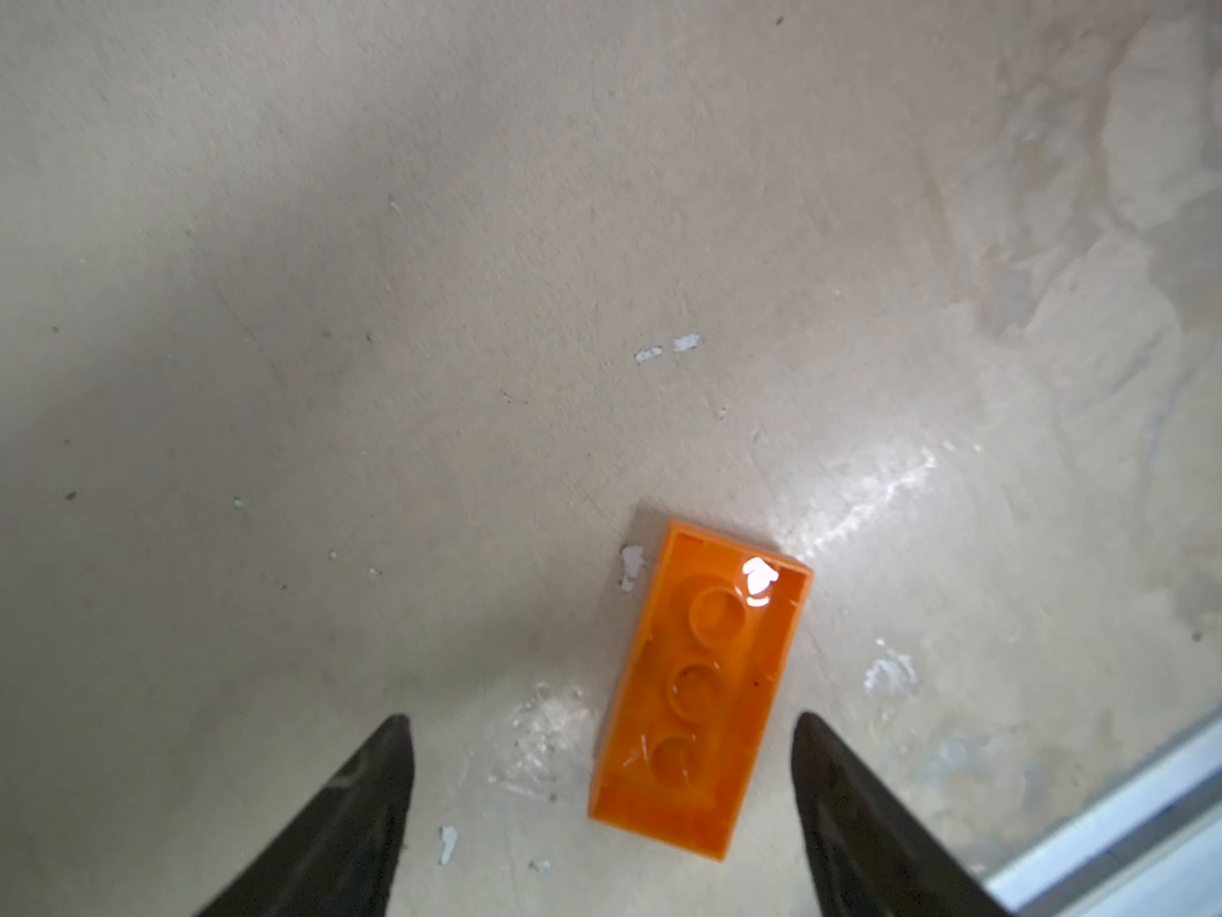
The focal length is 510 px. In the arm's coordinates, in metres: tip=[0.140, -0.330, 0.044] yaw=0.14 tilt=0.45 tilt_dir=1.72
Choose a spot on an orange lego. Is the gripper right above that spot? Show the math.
Orange lego: pixel (702, 698)
Going straight down, the gripper lands at: (605, 665)
Error right in the picture ≈ 0.021 m
Error up in the picture ≈ -0.002 m
Picture right, in the arm's axes = (cos(yaw), sin(yaw)) = (cos(0.14), sin(0.14)) = (0.990, 0.140)
Picture up, in the arm's axes = (-sin(yaw), cos(yaw)) = (-0.140, 0.990)
Move = error right * picture right + error up * picture up = 0.021 * (0.990, 0.140) + (-0.002) * (-0.140, 0.990) = (0.021, 0.001) m
New position = tip + move = (0.140, -0.330) + (0.021, 0.001) = (0.161, -0.329) m
Distance to move = sqrt(0.021^2 + 0.001^2) = 0.021 m
Lined up (within 0.02 m)? 0.021 >= 0.02, so no
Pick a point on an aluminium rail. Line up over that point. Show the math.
Aluminium rail: pixel (1207, 793)
Going straight down, the gripper lands at: (605, 665)
Error right in the picture ≈ 0.144 m
Error up in the picture ≈ -0.029 m
Picture right, in the arm's axes = (cos(yaw), sin(yaw)) = (cos(0.14), sin(0.14)) = (0.990, 0.140)
Picture up, in the arm's axes = (-sin(yaw), cos(yaw)) = (-0.140, 0.990)
Move = error right * picture right + error up * picture up = 0.144 * (0.990, 0.140) + (-0.029) * (-0.140, 0.990) = (0.147, -0.009) m
New position = tip + move = (0.140, -0.330) + (0.147, -0.009) = (0.287, -0.339) m
Distance to move = sqrt(0.147^2 + (-0.009)^2) = 0.147 m
Lined up already (within 0.02 m)? 0.147 >= 0.02, so no
